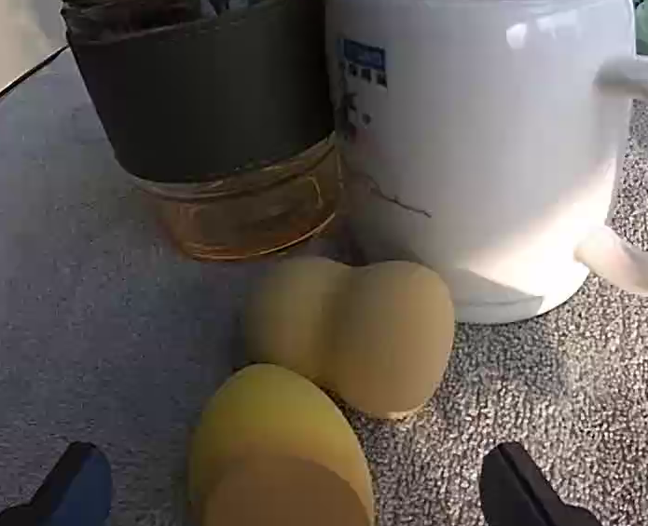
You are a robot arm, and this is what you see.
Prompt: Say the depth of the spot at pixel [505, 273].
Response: 6.0in

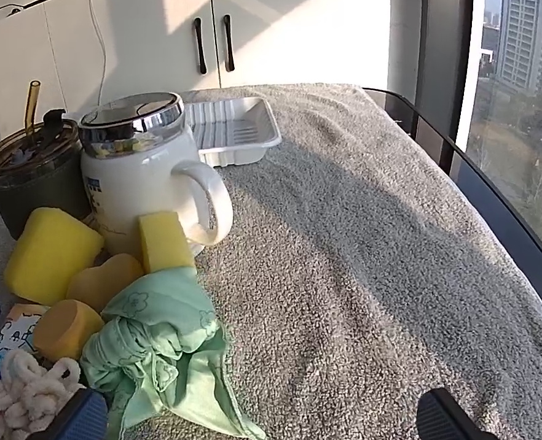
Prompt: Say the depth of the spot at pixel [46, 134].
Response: 10.4in

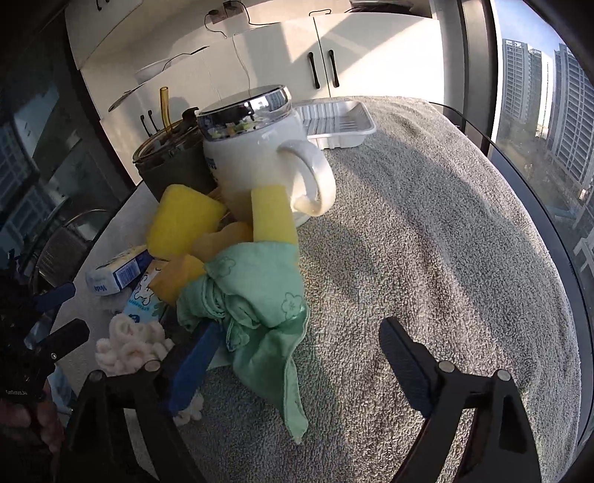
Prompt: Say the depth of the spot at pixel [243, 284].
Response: 3.9in

